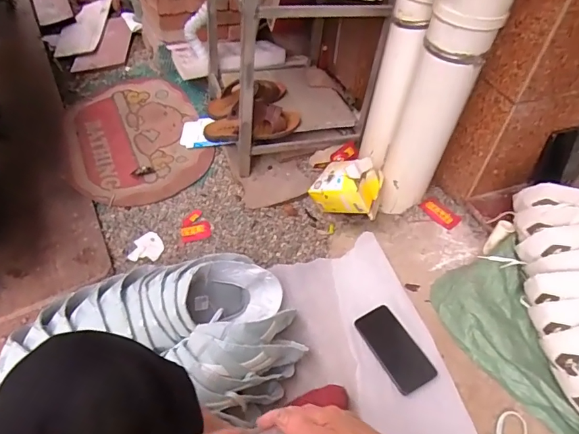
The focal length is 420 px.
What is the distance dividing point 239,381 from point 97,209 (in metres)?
0.585

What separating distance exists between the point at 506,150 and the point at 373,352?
484 millimetres

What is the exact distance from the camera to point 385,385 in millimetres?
733

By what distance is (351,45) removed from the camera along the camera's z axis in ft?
4.036

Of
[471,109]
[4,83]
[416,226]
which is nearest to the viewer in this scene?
[471,109]

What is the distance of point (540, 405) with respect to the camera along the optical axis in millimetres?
667

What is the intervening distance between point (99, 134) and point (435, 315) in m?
1.012

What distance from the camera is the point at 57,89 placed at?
4.386ft

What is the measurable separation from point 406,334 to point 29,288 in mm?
757

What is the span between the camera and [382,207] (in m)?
0.985

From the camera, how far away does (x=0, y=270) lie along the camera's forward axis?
865mm

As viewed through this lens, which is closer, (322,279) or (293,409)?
(293,409)

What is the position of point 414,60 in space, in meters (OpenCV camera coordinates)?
(0.239, -0.301, 0.806)

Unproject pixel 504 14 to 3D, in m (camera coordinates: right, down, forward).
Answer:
(0.337, -0.317, 0.658)

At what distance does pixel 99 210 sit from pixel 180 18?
2.252 ft

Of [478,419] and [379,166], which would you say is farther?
[379,166]

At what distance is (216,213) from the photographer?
3.350ft

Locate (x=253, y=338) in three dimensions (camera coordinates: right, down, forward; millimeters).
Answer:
(-59, 202, 694)

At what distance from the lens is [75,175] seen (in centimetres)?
106.8

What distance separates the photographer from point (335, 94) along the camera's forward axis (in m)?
1.229

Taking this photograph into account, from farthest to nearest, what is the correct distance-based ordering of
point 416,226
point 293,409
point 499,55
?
point 416,226 > point 499,55 > point 293,409

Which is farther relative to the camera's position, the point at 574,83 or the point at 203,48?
the point at 203,48

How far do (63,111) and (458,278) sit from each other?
116.5cm
